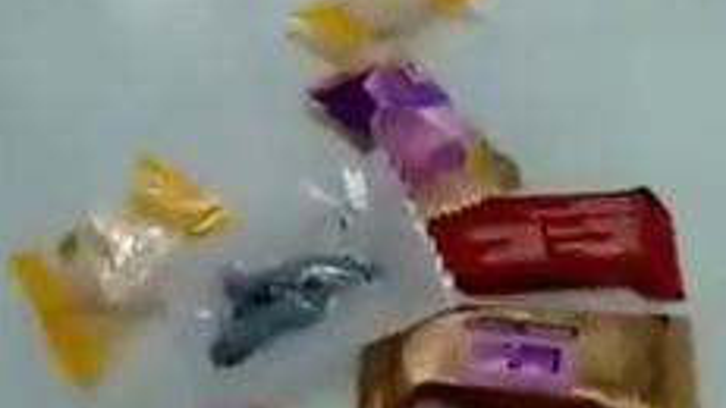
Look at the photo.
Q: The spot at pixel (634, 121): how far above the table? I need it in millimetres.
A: 0 millimetres.
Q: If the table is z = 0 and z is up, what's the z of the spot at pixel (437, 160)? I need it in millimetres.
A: 20 millimetres.
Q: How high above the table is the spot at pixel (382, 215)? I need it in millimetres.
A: 20 millimetres.
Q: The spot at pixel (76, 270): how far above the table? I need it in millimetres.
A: 15 millimetres.
